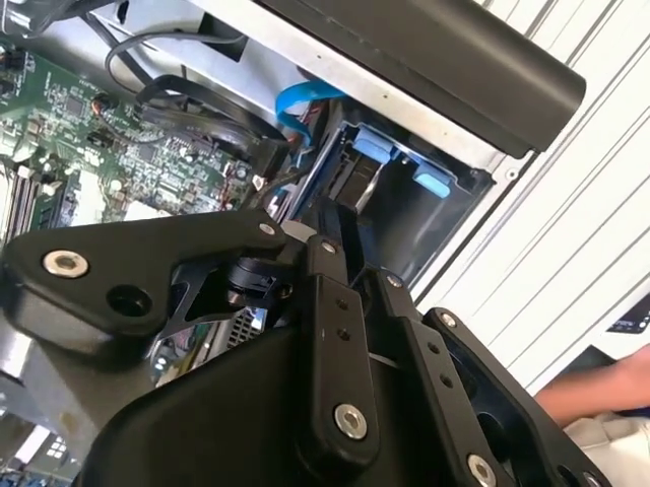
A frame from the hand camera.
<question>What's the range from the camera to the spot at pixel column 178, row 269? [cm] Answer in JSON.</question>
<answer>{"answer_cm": 8.5}</answer>
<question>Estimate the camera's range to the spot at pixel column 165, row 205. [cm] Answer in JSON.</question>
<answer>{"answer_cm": 33.5}</answer>
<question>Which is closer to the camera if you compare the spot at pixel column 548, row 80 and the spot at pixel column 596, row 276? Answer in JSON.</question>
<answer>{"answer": "spot at pixel column 548, row 80"}</answer>
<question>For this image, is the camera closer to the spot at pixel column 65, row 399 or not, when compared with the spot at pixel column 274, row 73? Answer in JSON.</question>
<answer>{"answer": true}</answer>
